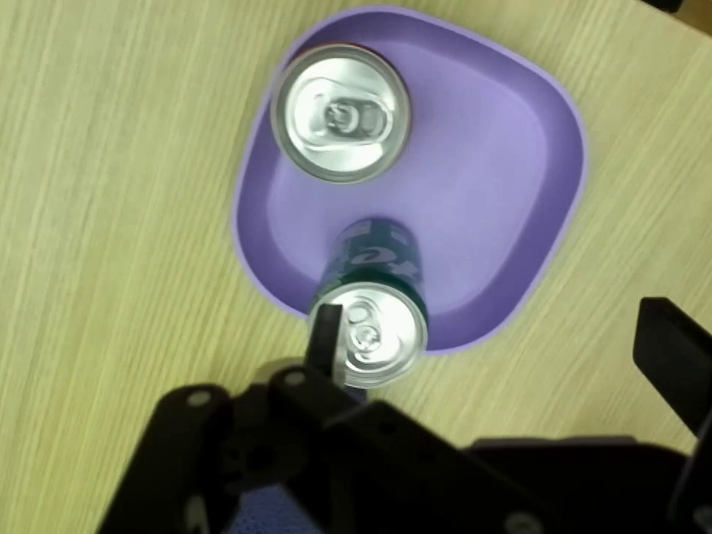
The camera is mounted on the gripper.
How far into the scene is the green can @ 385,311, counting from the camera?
24.2 cm
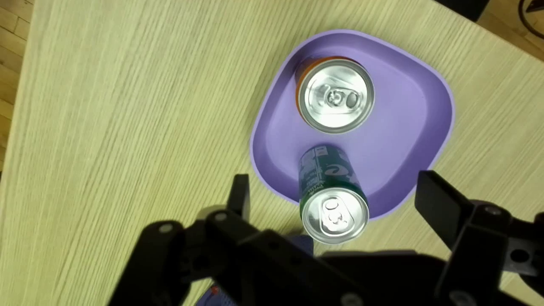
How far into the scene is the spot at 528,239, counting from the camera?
10.6 cm
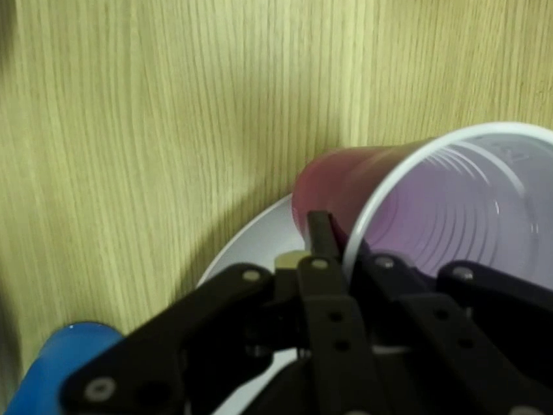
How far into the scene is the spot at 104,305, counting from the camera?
28.6 cm
